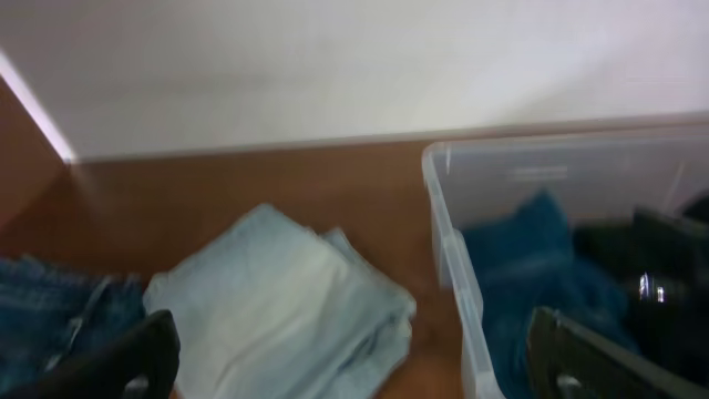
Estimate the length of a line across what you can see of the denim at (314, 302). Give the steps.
Physical span: about 28.6 cm
Endpoints: (144, 302), (413, 302)
Apparent span = 413 - 144 = 269 px
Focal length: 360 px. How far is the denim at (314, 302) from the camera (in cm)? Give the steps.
Depth = focal length * physical span / apparent span = 360 * 28.6 / 269 = 38.3 cm
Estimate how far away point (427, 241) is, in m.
0.46
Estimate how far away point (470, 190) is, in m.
0.41
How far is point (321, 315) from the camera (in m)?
0.35
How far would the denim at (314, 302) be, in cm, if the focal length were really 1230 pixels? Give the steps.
Depth = focal length * physical span / apparent span = 1230 * 28.6 / 269 = 130.8 cm
